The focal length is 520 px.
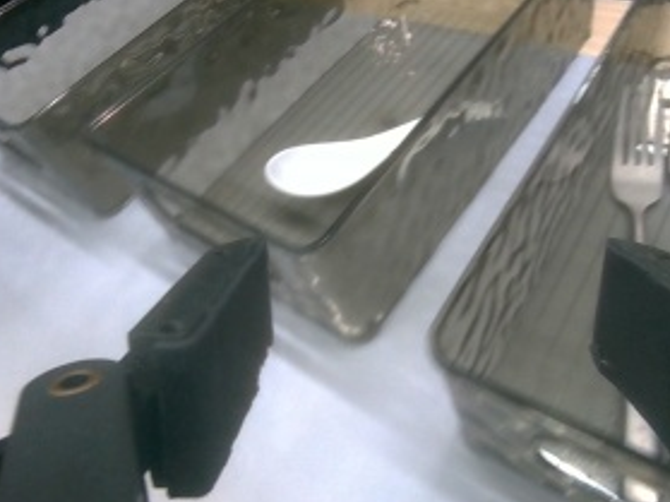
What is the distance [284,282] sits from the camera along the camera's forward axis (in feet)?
0.732

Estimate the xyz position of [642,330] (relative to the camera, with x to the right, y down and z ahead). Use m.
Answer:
(0.051, 0.013, 0.082)

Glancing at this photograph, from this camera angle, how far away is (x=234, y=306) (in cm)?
8.1

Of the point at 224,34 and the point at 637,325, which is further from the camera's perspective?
the point at 224,34

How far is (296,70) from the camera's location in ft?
1.128

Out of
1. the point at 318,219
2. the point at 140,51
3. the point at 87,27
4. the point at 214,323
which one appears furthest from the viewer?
the point at 87,27

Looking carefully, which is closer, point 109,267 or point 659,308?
point 659,308

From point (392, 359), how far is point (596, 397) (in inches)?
3.31

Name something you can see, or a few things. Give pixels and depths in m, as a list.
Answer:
- fork (632, 181): 0.244 m

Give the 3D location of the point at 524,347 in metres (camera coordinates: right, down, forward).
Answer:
(0.080, 0.040, 0.213)

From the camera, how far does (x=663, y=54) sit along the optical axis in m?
0.281

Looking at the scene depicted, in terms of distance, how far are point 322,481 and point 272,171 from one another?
6.01 inches

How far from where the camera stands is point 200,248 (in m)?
0.302

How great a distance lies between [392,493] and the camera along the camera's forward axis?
0.199m

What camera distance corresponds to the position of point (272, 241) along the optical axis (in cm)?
18.6

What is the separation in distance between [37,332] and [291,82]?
208 millimetres

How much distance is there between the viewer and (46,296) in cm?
31.3

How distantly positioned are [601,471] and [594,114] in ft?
0.482
